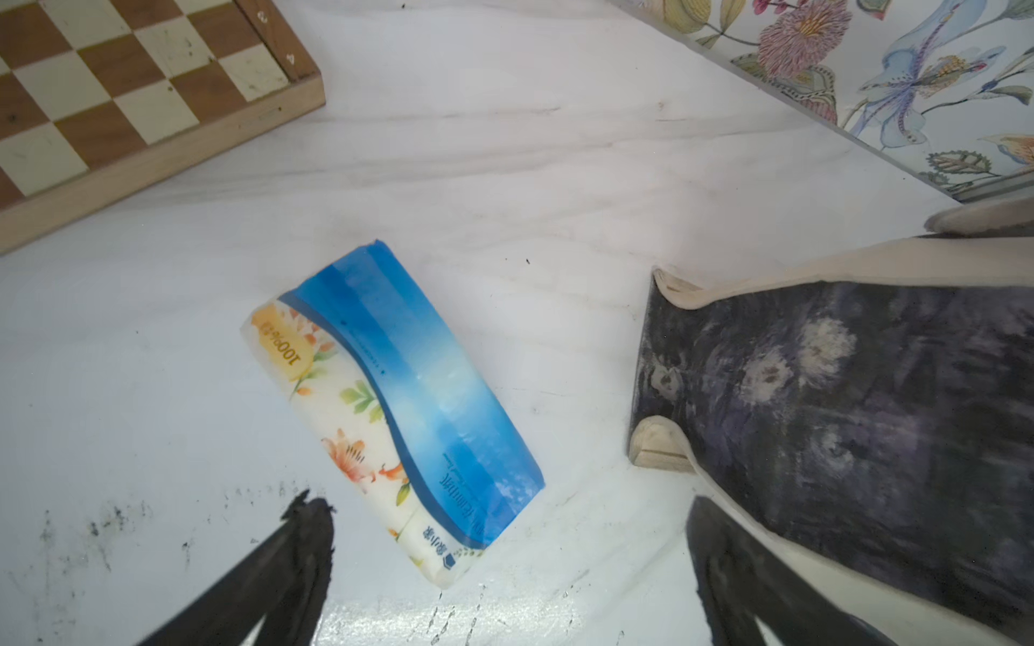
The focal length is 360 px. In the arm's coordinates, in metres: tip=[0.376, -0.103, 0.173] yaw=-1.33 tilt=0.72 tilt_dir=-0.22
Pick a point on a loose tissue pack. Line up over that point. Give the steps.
Loose tissue pack: pixel (391, 403)
Spot straight below the gripper: (455, 464)
Gap right in the picture: about -0.028 m
Gap up in the picture: about 0.025 m
Picture right, in the arm's axes = (cos(yaw), sin(yaw)) = (cos(-1.33), sin(-1.33)) = (0.238, -0.971)
Picture up, in the arm's axes = (-sin(yaw), cos(yaw)) = (0.971, 0.238)
Move = gap right * picture right + gap up * picture up = -0.028 * (0.238, -0.971) + 0.025 * (0.971, 0.238) = (0.018, 0.033) m
Target = tip + move = (0.376, -0.103) + (0.018, 0.033) = (0.394, -0.070) m
Distance to move = sqrt(0.018^2 + 0.033^2) = 0.038 m
Lined up before the move (within 0.02 m)? 0.038 >= 0.02, so no
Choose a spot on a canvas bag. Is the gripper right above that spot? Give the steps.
Canvas bag: pixel (839, 391)
Spot straight below the gripper: (455, 464)
Gap right in the picture: about 0.188 m
Gap up in the picture: about 0.028 m
Picture right, in the arm's axes = (cos(yaw), sin(yaw)) = (cos(-1.33), sin(-1.33)) = (0.238, -0.971)
Picture up, in the arm's axes = (-sin(yaw), cos(yaw)) = (0.971, 0.238)
Move = gap right * picture right + gap up * picture up = 0.188 * (0.238, -0.971) + 0.028 * (0.971, 0.238) = (0.072, -0.176) m
Target = tip + move = (0.376, -0.103) + (0.072, -0.176) = (0.448, -0.279) m
Distance to move = sqrt(0.072^2 + (-0.176)^2) = 0.190 m
Lined up (within 0.02 m)? 0.190 >= 0.02, so no
